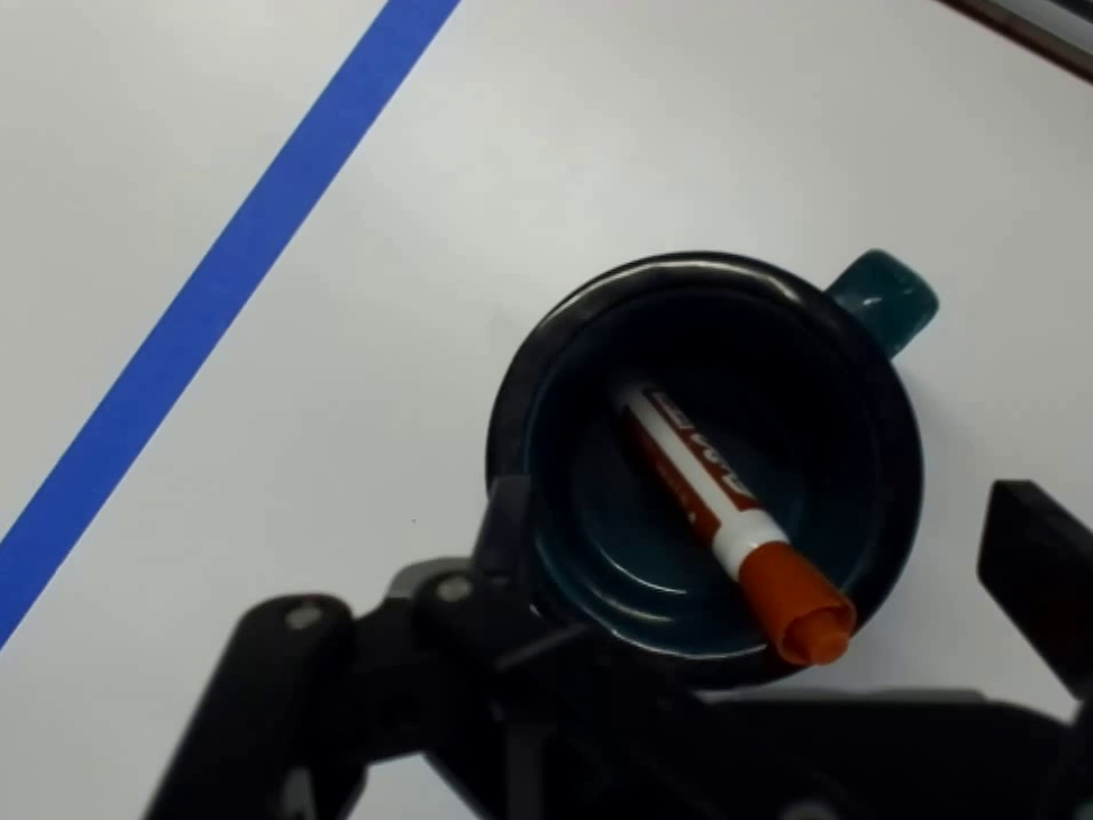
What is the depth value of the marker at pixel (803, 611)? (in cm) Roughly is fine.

about 17 centimeters

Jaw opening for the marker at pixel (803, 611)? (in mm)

about 17 millimeters

